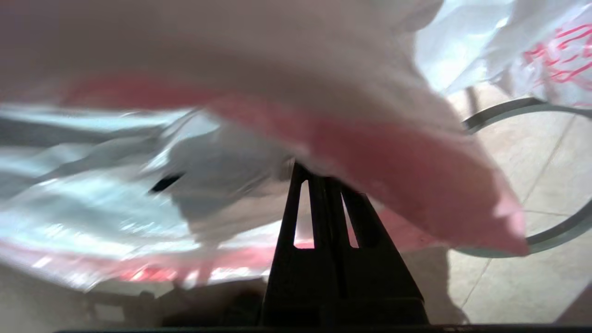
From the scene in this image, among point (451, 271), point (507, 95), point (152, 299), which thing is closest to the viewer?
point (507, 95)

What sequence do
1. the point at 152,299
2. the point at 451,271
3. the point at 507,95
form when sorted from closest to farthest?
the point at 507,95 < the point at 451,271 < the point at 152,299

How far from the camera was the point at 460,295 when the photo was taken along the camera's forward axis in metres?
0.533

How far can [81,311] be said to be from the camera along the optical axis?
68.8 centimetres

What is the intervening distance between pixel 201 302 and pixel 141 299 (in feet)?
0.451

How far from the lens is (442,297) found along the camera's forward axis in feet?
1.769

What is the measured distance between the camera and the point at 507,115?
0.355 metres

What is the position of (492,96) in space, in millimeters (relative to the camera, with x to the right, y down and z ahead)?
(226, -83, 345)

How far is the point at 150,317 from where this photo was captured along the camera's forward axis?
0.674 m

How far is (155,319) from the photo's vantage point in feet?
2.210

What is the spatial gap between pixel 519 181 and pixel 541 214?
0.246 ft

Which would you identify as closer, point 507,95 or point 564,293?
point 507,95

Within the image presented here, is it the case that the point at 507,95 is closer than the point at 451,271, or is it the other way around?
the point at 507,95

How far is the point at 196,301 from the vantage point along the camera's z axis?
2.032 feet

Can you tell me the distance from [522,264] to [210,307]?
1.914 ft

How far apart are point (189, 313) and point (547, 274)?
680 millimetres

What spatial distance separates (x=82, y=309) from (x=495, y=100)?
35.57 inches

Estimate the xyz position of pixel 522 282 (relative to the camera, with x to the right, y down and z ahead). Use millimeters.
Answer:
(380, 194, 500)

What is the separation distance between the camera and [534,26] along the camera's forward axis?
0.221 m

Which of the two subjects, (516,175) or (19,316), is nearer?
(516,175)

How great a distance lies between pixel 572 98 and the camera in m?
0.284

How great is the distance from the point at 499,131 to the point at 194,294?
603mm

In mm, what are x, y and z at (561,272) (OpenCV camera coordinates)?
(428, 171, 480)
